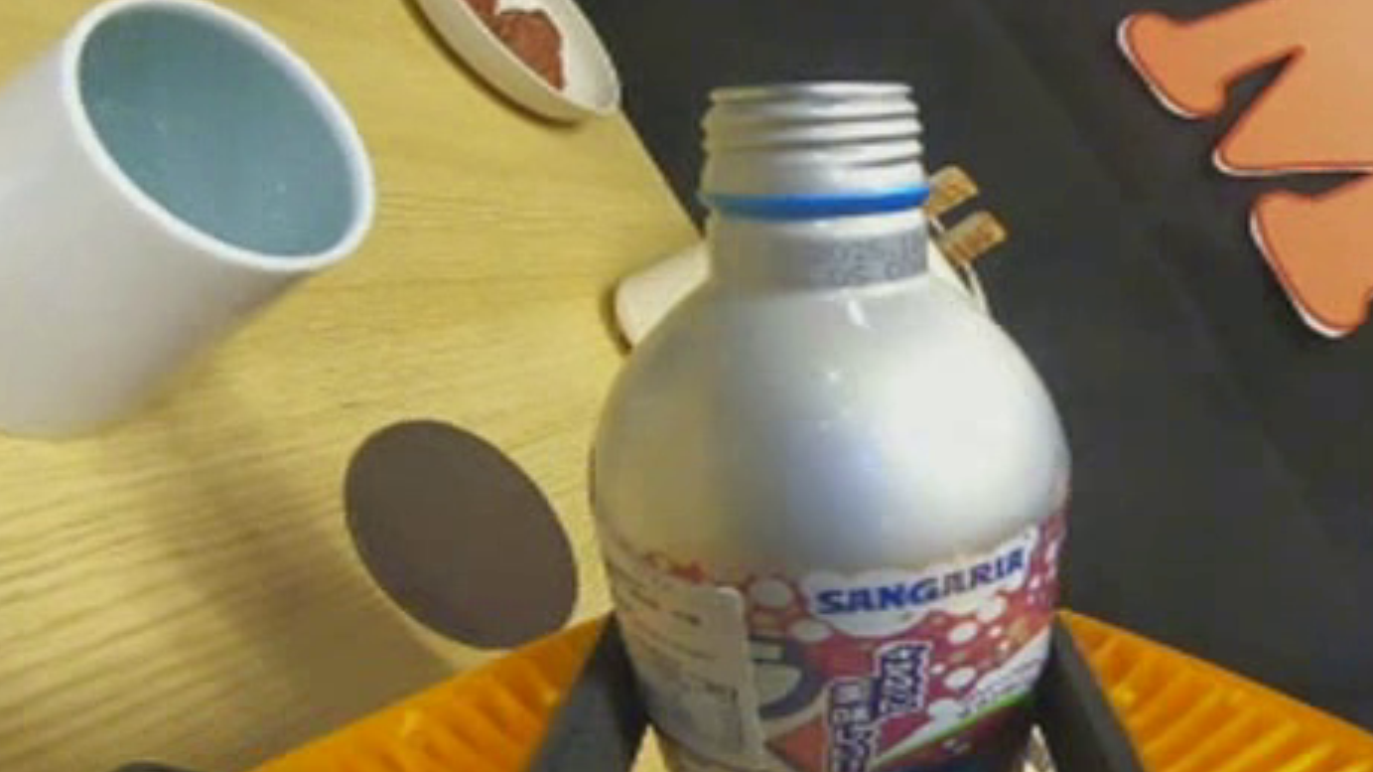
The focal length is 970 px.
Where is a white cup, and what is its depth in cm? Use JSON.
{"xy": [102, 225], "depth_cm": 11.8}
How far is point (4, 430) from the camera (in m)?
0.145
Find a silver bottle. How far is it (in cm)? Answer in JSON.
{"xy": [823, 463], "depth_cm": 10.3}
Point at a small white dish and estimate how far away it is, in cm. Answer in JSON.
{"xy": [507, 13], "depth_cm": 53.9}
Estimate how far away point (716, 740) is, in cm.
11.7
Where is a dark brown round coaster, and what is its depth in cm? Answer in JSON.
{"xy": [460, 532], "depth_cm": 28.2}
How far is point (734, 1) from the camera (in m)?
0.812
